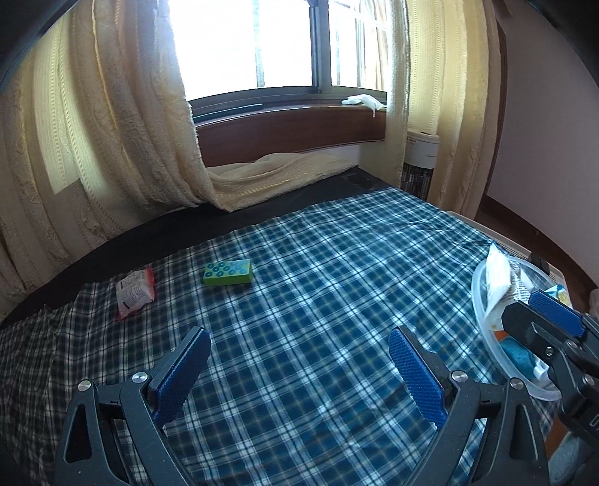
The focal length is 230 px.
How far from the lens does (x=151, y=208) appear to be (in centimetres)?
35.4

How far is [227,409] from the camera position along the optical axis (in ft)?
0.54

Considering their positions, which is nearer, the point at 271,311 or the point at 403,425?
the point at 403,425

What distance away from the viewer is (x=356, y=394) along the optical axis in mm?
174

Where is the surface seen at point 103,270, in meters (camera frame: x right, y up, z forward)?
(-0.353, -0.013, 0.301)

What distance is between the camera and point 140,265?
31.1 centimetres

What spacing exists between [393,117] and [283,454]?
69.7cm

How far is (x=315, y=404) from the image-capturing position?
170mm

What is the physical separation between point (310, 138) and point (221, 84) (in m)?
0.29

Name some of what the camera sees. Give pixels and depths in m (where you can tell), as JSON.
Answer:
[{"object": "window sill", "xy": [292, 123]}, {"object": "plaid cloth", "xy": [318, 299], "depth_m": 0.252}]

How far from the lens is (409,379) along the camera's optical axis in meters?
0.08

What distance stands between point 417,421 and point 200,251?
35.1cm

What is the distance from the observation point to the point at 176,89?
0.754 ft

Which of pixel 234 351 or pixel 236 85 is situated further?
pixel 236 85

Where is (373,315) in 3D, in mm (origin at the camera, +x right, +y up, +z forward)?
(78, -56, 235)

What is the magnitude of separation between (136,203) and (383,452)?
1.598 feet

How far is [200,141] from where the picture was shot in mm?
369

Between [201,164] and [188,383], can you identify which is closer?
[188,383]
